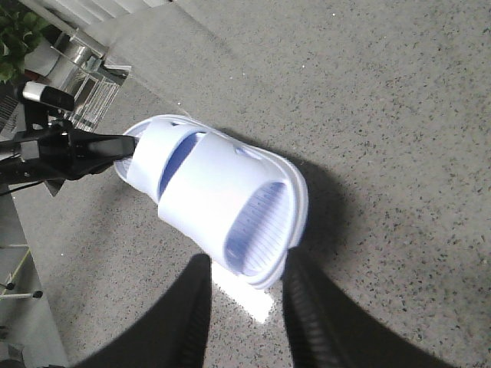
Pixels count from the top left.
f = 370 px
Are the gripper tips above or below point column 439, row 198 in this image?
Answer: Below.
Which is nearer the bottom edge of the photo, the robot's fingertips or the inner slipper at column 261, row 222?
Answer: The robot's fingertips.
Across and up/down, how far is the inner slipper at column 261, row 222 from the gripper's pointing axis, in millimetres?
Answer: Right 12 millimetres and down 66 millimetres.
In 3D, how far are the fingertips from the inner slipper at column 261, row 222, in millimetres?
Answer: Approximately 175 millimetres.
